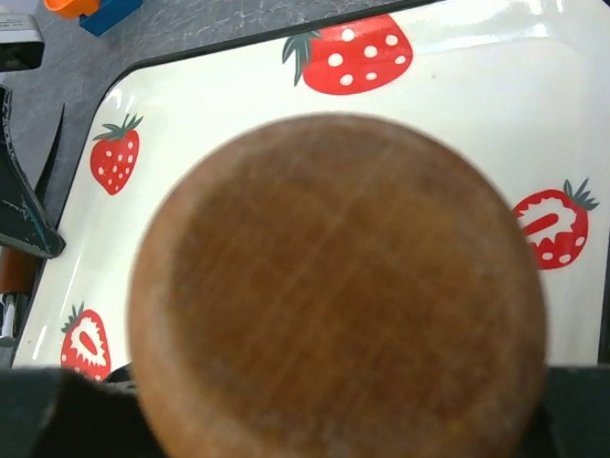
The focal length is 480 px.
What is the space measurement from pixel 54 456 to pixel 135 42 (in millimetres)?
440

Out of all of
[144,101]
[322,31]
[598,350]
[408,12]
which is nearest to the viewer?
[598,350]

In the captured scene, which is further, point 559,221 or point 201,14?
point 201,14

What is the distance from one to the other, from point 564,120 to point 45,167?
1.389ft

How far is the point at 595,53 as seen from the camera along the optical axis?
0.595ft

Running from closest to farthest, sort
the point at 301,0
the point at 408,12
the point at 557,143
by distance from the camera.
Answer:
the point at 557,143, the point at 408,12, the point at 301,0

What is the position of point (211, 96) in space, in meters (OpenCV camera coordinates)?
(-0.060, -0.085, 0.309)

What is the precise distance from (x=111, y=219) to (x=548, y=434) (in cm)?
34.1

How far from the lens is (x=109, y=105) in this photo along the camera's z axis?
1.235ft

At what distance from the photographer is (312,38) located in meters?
0.271

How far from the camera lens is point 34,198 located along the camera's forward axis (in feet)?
1.119

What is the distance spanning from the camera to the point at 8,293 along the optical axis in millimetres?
351

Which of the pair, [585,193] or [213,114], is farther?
[213,114]

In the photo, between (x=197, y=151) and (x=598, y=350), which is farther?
(x=197, y=151)

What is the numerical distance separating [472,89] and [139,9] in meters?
0.337

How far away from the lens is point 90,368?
301 millimetres

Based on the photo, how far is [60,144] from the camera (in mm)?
442

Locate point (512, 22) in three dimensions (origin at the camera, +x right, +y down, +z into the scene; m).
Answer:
(0.091, -0.091, 0.206)

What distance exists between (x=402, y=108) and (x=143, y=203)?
184 millimetres

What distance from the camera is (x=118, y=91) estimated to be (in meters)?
0.375

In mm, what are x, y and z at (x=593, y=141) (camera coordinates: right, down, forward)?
(107, -33, 174)

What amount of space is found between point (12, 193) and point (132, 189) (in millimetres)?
83

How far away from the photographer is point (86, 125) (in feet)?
1.384
